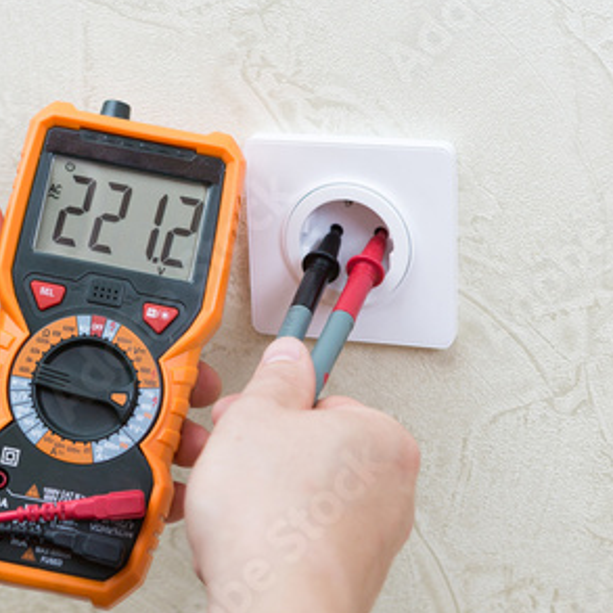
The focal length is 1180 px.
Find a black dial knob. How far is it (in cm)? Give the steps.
Position in the image: (84, 390)
Opposite edges: (61, 344), (109, 434)
Apparent size = sqrt((109 - 61)**2 + (434 - 344)**2) = 102 px
Physical size ~ 3.9 cm
Distance = focal length * physical size / apparent size = 1180 * 3.9 / 102 = 45.1 cm
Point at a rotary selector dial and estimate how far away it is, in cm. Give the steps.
Position in the image: (84, 390)
Opposite edges: (9, 386), (160, 392)
Apparent size = sqrt((160 - 9)**2 + (392 - 386)**2) = 151 px
Physical size ~ 5.7 cm
Distance = focal length * physical size / apparent size = 1180 * 5.7 / 151 = 44.5 cm
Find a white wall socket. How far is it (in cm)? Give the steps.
Position in the image: (356, 206)
Opposite edges: (247, 166), (457, 287)
Apparent size = sqrt((457 - 247)**2 + (287 - 166)**2) = 242 px
Physical size ~ 9.3 cm
Distance = focal length * physical size / apparent size = 1180 * 9.3 / 242 = 45.3 cm
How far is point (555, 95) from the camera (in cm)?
42.9
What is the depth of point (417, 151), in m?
0.439
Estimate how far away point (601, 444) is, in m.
0.458
